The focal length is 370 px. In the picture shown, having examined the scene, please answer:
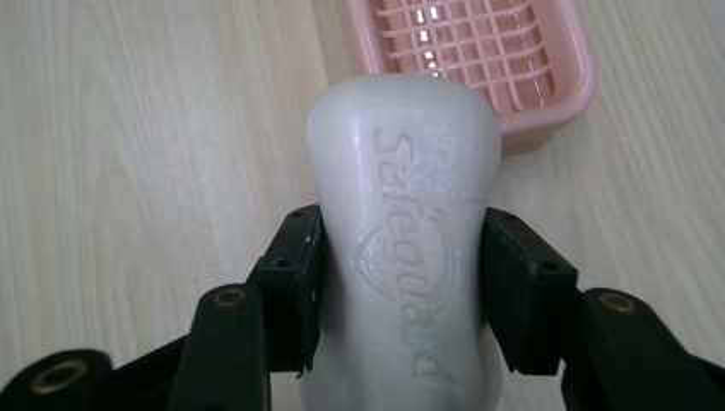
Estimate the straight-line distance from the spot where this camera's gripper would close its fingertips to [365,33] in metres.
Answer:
0.074

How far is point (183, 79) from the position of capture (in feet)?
0.545

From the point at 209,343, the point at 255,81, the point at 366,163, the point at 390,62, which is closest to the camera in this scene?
the point at 209,343

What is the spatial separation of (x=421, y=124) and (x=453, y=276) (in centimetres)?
3.1

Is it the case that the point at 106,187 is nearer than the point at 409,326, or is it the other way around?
the point at 409,326

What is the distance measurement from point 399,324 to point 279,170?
10.7 centimetres

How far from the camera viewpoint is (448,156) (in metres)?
0.075

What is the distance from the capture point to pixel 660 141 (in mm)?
167

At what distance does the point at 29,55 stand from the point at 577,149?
250 millimetres

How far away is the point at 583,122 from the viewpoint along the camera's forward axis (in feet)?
0.550

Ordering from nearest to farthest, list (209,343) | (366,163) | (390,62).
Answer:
(209,343) < (366,163) < (390,62)

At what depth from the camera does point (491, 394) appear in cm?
7.6

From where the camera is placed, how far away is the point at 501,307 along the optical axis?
7.6cm

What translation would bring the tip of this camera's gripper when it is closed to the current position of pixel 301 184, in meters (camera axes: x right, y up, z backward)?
(-0.035, 0.016, -0.048)

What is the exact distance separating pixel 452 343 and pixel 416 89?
5.2 centimetres

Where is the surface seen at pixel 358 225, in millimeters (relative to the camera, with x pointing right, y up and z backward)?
(-1, -4, -74)

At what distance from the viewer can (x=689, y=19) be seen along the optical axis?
17.6 cm

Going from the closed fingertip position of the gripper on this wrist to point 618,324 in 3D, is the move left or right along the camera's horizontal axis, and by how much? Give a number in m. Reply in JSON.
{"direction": "right", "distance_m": 0.032}

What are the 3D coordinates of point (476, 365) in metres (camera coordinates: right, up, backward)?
(0.022, -0.031, -0.072)

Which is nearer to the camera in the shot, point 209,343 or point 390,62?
point 209,343

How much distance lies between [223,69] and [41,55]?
0.082 meters

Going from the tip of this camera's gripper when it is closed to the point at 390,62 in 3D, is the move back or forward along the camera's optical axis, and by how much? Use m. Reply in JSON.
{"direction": "forward", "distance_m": 0.032}

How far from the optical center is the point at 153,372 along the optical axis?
61 mm

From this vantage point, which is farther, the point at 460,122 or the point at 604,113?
the point at 604,113

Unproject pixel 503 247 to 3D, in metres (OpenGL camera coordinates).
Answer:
(0.029, -0.009, -0.075)

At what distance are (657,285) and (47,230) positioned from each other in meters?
0.261

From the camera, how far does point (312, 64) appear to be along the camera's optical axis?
16.8cm
